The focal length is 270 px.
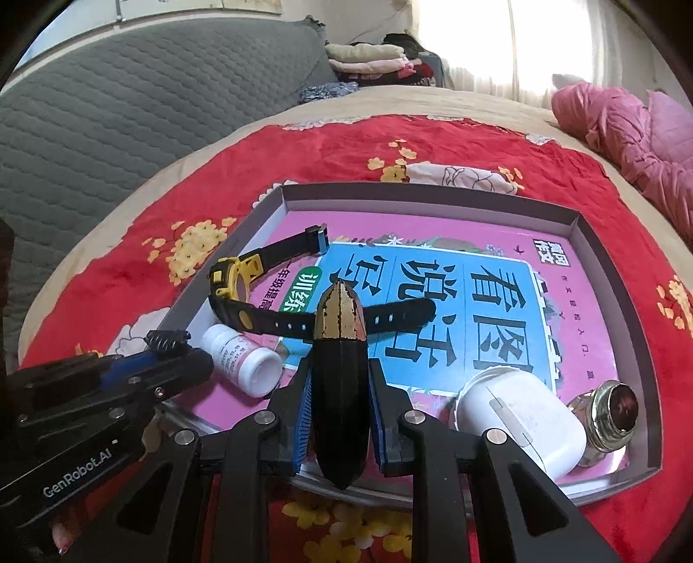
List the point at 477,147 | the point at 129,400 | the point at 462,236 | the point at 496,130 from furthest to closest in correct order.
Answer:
1. the point at 496,130
2. the point at 477,147
3. the point at 462,236
4. the point at 129,400

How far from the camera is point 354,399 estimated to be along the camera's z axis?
0.099 m

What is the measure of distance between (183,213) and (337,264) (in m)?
0.242

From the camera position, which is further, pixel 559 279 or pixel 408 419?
pixel 559 279

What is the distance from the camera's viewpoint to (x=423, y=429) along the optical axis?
7.1cm

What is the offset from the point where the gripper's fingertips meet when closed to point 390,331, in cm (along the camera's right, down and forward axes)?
(2.7, -1.7, 1.9)

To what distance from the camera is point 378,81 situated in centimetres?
128.3

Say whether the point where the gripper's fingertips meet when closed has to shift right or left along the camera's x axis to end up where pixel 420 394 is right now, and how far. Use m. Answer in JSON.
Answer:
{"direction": "right", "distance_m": 0.038}

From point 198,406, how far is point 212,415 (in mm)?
13

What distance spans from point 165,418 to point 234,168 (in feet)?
1.374

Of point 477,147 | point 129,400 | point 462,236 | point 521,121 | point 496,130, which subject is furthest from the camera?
point 521,121

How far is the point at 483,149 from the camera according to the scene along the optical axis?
1.136ft

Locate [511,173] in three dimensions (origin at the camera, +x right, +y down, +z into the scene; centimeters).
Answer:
(22.7, -16.6, 27.7)

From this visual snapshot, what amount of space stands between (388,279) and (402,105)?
0.800 meters

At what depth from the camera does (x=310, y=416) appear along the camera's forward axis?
0.096m

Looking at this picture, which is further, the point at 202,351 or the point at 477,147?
the point at 477,147

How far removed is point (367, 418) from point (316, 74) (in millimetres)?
1654

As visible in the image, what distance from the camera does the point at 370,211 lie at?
0.239 meters

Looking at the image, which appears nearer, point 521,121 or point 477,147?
point 477,147

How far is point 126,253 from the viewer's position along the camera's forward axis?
251 mm

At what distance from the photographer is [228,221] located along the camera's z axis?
0.270 m

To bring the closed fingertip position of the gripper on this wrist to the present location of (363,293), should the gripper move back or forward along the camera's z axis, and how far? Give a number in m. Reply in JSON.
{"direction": "forward", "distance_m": 0.046}

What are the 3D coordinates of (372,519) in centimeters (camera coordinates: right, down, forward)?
(1.5, 10.5, 9.3)

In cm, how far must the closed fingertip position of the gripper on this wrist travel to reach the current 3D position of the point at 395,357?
3.0

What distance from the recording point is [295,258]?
0.692 feet

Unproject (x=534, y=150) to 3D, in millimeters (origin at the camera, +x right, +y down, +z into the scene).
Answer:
(370, -281, 354)

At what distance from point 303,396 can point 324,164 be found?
12.17 inches
